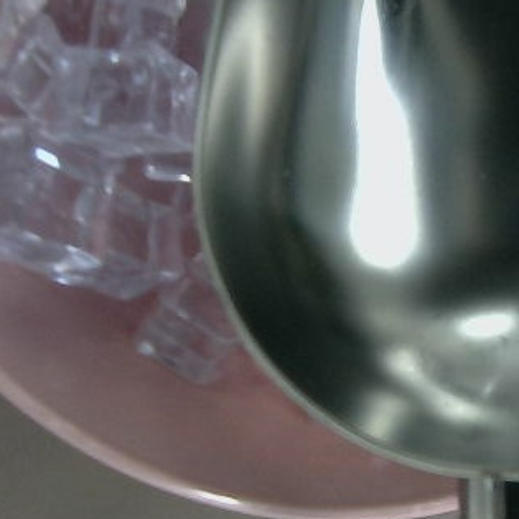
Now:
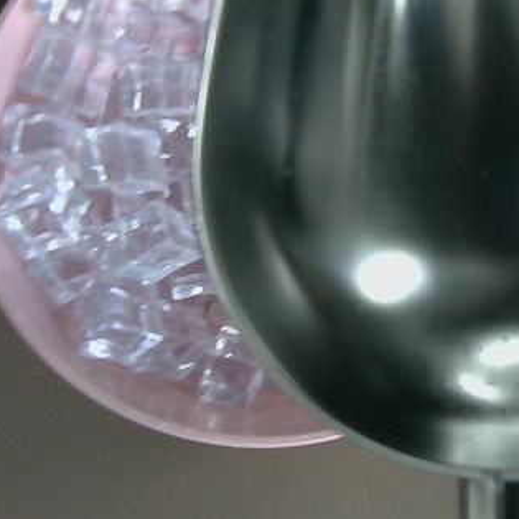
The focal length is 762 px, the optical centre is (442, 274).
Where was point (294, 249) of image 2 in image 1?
moved
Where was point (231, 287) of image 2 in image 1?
moved
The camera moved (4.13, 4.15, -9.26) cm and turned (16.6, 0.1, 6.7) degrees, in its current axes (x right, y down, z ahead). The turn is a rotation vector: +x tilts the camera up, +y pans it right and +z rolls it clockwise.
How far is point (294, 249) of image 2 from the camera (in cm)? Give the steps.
Match in image 1: it moved, so can't triangulate
Estimated depth ≈ 12.5 cm
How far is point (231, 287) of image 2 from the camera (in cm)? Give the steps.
Match in image 1: it moved, so can't triangulate
Estimated depth ≈ 11.4 cm
